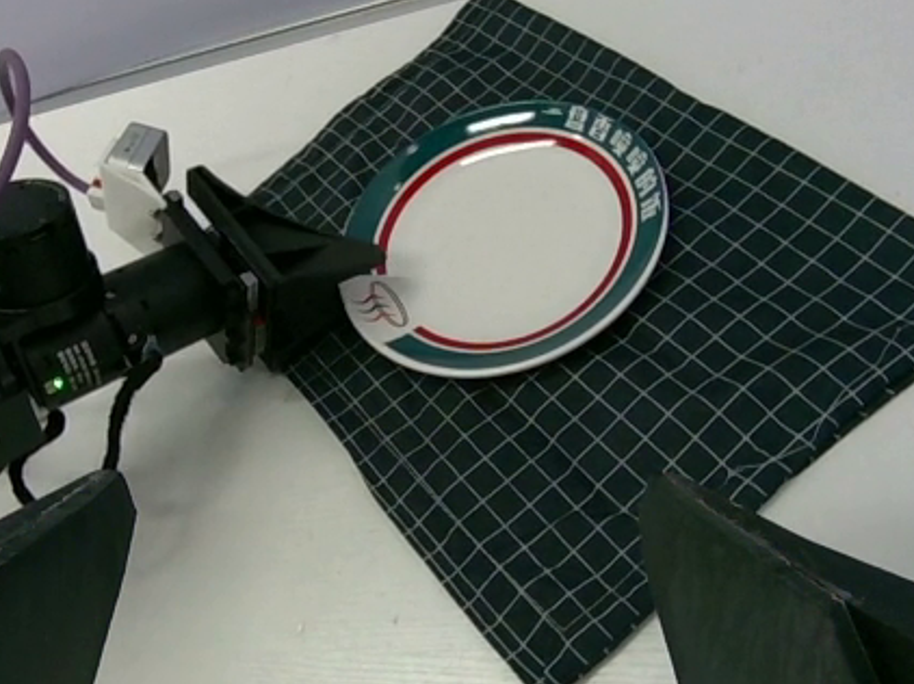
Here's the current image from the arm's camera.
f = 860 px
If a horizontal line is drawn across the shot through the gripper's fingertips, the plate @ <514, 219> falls above it.
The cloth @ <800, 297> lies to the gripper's right.
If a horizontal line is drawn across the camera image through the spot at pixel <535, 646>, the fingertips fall above it.
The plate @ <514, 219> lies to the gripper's right.
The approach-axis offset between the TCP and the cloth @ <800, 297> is 9in.
